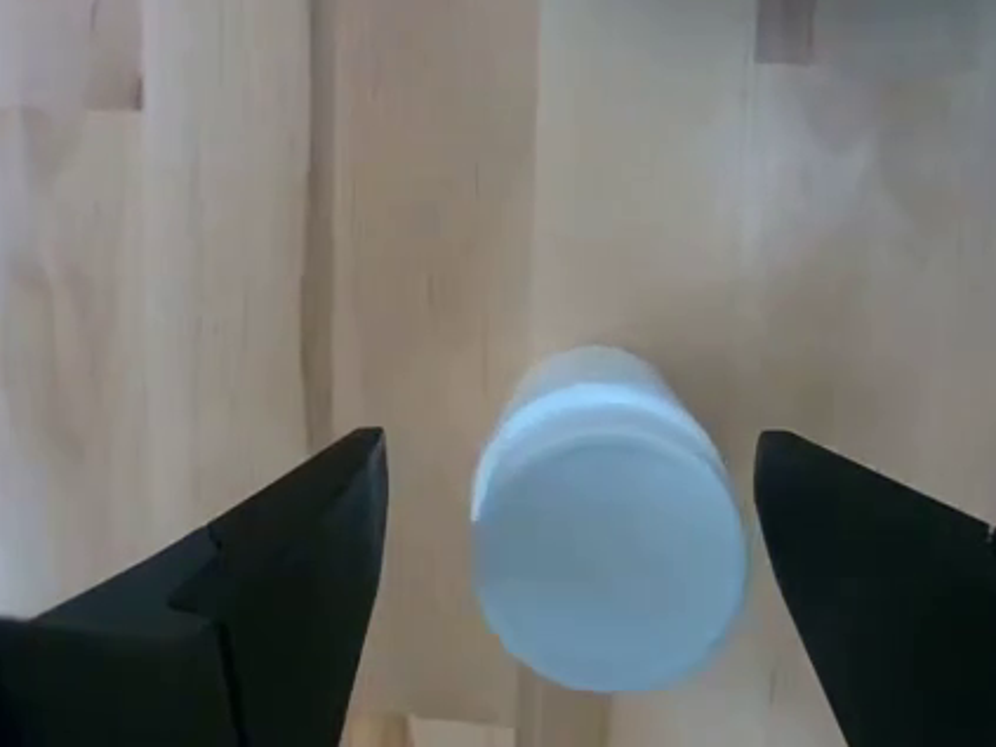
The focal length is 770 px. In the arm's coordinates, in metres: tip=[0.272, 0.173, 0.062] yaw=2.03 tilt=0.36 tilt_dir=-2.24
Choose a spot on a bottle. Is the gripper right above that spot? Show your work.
Bottle: at (611, 521)
Going straight down, the gripper lands at: (576, 463)
Gap right in the image ≈ 0.005 m
Gap up in the image ≈ -0.005 m
Image right, in the arm's axes = (cos(yaw), sin(yaw)) = (cos(2.03), sin(2.03)) = (-0.443, 0.896)
Image up, in the arm's axes = (-sin(yaw), cos(yaw)) = (-0.896, -0.443)
Move = gap right * image right + gap up * image up = 0.005 * (-0.443, 0.896) + (-0.005) * (-0.896, -0.443) = (0.002, 0.007) m
Goal = tip + move = (0.272, 0.173) + (0.002, 0.007) = (0.274, 0.180) m
Distance to move = sqrt(0.002^2 + 0.007^2) = 0.007 m
Lined up (within 0.02 m)? 0.007 < 0.02, so yes
